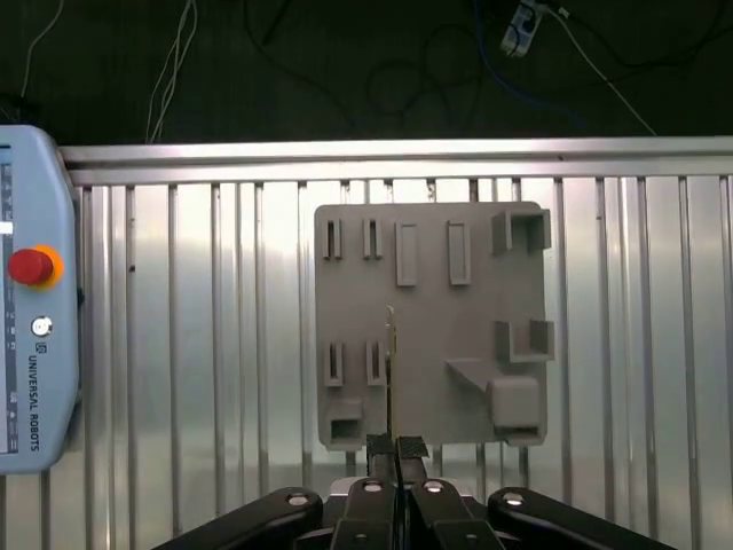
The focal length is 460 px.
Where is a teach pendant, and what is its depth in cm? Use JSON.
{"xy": [34, 298], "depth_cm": 38.0}
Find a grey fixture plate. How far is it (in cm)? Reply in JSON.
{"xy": [441, 327], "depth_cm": 41.0}
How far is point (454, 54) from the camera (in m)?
1.268
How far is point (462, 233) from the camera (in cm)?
40.4
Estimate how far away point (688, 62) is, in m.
1.278
